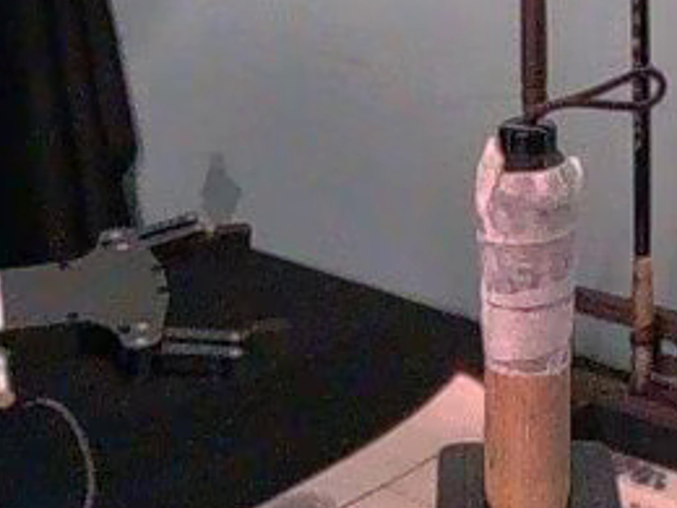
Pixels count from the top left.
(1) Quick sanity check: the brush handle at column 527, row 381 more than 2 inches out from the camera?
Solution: yep
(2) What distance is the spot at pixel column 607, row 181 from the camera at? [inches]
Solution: 24.9 inches
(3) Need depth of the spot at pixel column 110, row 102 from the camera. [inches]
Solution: 42.3 inches
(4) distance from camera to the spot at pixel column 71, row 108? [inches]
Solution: 41.9 inches
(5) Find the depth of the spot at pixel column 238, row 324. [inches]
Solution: 32.1 inches
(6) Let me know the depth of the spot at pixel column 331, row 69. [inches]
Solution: 32.2 inches
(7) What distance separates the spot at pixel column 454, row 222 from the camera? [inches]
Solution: 29.8 inches
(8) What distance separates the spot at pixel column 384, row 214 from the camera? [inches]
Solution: 32.3 inches
